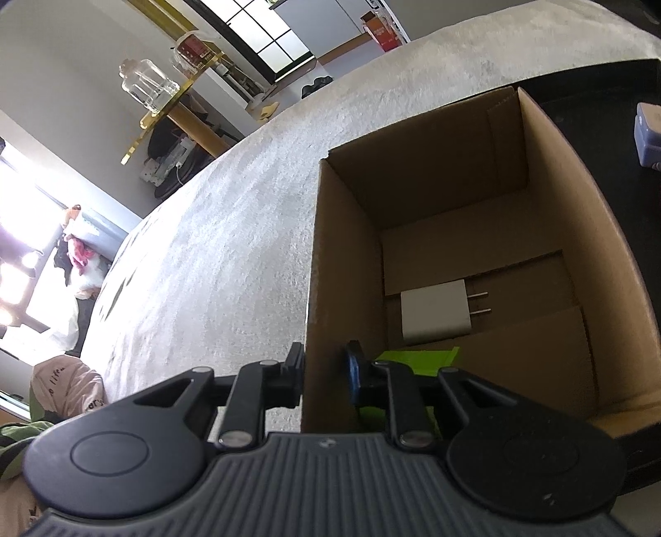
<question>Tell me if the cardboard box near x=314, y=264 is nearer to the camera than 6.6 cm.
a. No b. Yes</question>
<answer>a. No</answer>
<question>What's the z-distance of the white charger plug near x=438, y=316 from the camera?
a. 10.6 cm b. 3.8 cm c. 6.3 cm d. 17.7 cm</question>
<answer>d. 17.7 cm</answer>
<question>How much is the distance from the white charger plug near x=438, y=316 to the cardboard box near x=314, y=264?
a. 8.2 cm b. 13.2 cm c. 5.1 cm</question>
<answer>a. 8.2 cm</answer>
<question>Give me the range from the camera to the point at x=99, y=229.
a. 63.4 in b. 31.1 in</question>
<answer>a. 63.4 in</answer>
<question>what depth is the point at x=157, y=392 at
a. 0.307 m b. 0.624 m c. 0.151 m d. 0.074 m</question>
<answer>d. 0.074 m</answer>
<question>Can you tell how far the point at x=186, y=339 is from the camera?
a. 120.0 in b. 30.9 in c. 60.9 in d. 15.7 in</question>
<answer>d. 15.7 in</answer>
